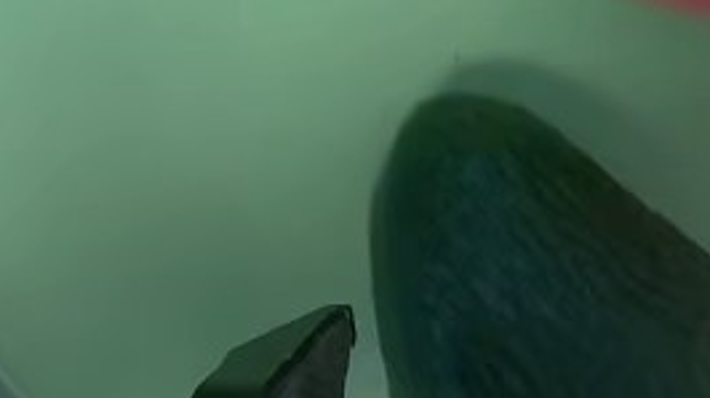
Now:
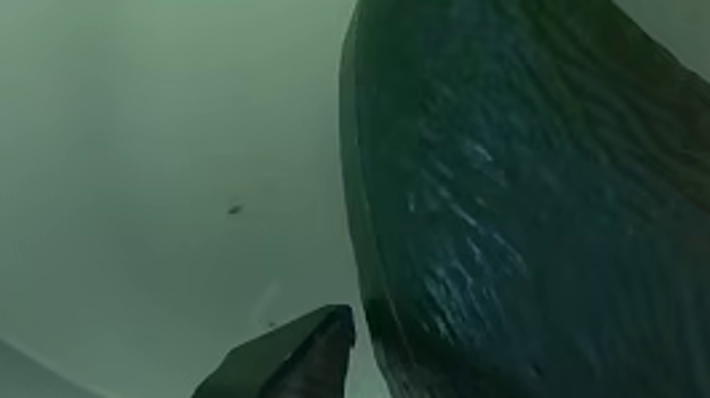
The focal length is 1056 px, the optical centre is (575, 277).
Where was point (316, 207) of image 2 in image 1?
hidden
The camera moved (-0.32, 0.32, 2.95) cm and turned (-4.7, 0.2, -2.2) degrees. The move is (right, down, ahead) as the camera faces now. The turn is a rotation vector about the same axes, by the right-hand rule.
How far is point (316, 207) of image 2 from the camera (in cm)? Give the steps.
Match in image 1: hidden, so can't triangulate
Depth by eye ≈ 15.4 cm
